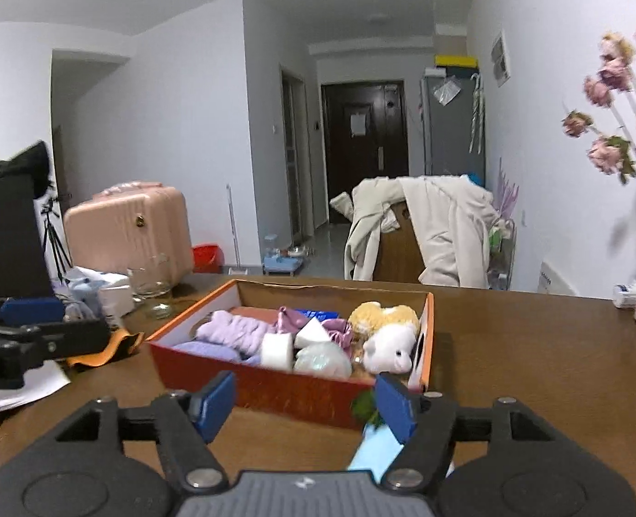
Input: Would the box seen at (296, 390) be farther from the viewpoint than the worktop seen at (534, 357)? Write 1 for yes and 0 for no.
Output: 0
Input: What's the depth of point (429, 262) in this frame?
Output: 111 centimetres.
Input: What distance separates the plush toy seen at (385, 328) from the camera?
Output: 42 centimetres.
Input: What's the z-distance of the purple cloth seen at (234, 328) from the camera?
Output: 43 centimetres.
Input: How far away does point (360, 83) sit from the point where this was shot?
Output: 426 centimetres.
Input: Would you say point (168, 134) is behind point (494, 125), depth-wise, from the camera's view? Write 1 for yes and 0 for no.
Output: 1
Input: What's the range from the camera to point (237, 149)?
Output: 276 centimetres.
